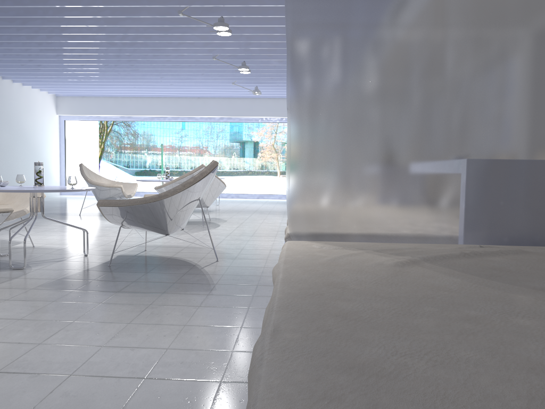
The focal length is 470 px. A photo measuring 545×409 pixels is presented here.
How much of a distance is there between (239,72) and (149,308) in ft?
22.6

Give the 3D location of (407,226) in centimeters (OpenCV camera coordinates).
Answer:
(59, 9, 207)

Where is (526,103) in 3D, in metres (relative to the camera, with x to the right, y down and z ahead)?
(1.07, -0.43, 2.00)

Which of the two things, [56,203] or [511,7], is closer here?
[511,7]

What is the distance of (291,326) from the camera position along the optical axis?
0.86 metres

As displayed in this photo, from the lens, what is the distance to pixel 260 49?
7.15 m

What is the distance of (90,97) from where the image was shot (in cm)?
1163

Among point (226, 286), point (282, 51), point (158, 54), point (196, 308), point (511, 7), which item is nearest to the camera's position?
point (511, 7)

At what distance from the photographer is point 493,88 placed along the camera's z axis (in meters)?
1.97

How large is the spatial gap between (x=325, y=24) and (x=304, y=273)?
119 centimetres

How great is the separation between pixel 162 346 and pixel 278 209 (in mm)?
6894

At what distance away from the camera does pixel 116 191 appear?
655cm

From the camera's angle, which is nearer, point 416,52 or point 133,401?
point 133,401

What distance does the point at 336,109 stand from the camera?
2.04m

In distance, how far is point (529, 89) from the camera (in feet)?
6.53

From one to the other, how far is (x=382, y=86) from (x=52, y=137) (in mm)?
11230

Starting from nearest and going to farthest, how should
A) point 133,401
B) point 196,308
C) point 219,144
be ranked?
point 133,401
point 196,308
point 219,144

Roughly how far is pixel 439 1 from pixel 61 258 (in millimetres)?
3055

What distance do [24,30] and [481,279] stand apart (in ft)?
22.3

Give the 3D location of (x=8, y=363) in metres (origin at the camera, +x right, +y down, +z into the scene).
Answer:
(-0.91, 0.55, 1.63)

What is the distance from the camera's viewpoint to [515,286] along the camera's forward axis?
1.19 meters

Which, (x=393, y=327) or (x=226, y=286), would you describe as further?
(x=226, y=286)

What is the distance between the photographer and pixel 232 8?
17.8 ft
